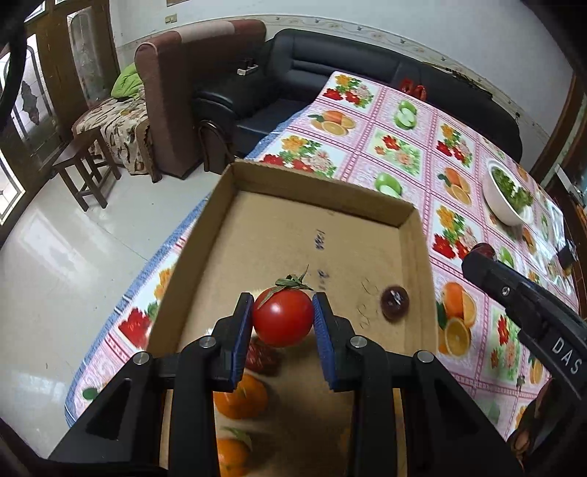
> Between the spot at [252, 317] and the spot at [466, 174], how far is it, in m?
0.456 m
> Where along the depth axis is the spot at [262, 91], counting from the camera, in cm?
108.4 cm
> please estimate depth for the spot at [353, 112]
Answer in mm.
363 mm
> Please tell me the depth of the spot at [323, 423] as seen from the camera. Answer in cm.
12.8 cm
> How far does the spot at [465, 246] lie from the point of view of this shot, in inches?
9.2 in
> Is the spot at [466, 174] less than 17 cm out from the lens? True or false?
false
